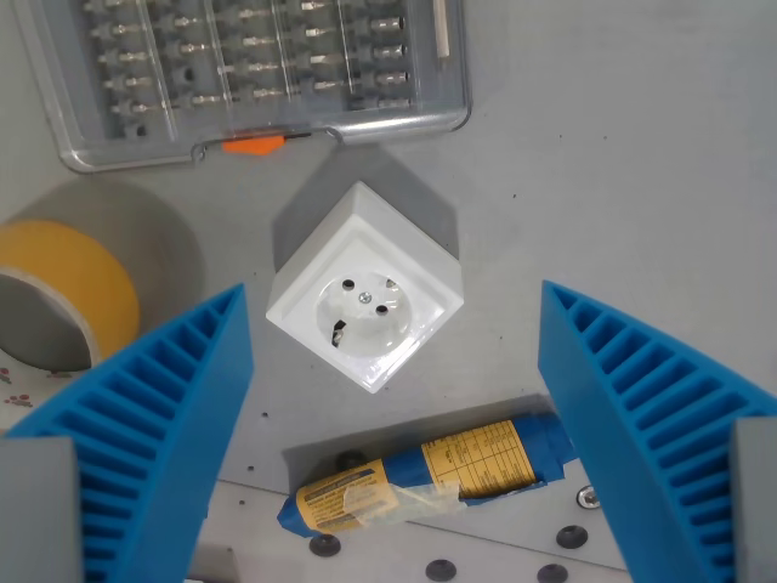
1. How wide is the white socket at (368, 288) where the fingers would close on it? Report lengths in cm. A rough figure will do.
7
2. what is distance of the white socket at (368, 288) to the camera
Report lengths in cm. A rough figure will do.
32
